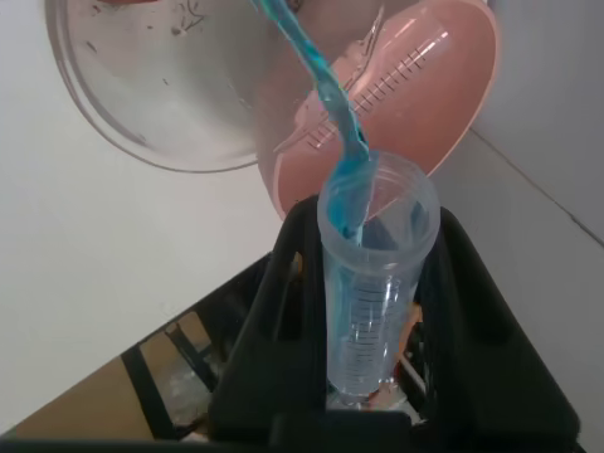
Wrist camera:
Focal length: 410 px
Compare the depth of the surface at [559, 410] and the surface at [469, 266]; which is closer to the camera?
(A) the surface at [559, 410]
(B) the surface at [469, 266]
A
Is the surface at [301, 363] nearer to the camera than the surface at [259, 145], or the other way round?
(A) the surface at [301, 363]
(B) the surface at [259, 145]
A
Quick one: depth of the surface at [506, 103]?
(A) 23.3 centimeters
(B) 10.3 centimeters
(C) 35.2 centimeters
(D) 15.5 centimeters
C
